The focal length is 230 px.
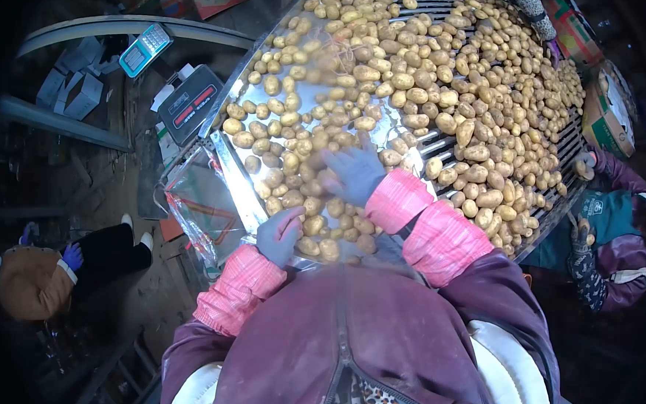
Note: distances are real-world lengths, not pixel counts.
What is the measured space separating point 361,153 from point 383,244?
20.4 cm

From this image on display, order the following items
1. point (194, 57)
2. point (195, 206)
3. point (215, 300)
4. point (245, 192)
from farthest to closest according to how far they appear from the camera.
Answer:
1. point (194, 57)
2. point (195, 206)
3. point (245, 192)
4. point (215, 300)

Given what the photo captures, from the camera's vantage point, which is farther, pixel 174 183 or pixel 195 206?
pixel 195 206

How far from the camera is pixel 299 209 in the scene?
412 millimetres

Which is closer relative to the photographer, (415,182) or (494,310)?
(494,310)

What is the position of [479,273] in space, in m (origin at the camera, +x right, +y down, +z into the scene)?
(0.204, 0.094, 0.234)

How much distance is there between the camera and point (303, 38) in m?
0.50

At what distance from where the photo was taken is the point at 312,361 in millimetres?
148

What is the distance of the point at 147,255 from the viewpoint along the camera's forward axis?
1.23 meters

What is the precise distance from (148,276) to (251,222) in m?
1.45

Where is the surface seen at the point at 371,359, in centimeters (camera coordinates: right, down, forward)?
(3.4, 11.5, 13.4)

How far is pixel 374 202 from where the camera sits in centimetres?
35.4

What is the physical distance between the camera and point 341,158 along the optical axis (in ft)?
1.30

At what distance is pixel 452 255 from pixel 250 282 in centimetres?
31.3

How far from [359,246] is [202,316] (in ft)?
1.11

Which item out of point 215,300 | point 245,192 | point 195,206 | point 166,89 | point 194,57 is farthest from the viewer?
point 194,57

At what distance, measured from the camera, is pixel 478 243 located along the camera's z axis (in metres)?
0.27

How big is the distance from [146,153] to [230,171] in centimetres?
124.5

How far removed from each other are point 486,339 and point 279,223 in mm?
347

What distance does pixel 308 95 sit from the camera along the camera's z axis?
516 millimetres

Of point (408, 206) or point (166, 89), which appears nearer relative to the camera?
point (408, 206)

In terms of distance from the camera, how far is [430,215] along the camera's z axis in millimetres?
318

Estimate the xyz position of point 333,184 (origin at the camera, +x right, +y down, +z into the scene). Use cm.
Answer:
(1.9, -3.1, 39.8)
